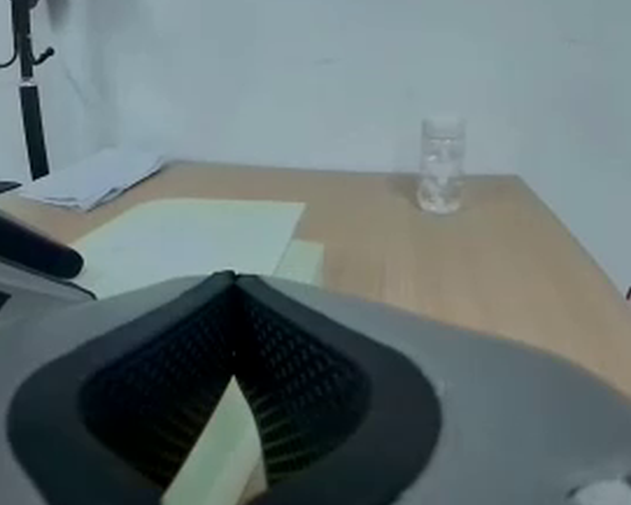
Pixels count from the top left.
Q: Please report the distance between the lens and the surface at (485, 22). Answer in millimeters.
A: About 534 mm
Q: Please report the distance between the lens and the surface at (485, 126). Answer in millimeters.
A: About 632 mm
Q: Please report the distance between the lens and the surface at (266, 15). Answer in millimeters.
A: About 594 mm
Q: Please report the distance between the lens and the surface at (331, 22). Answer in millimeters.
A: About 581 mm
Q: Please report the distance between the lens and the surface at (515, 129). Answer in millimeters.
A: About 623 mm
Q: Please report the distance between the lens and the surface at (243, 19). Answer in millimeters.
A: About 606 mm
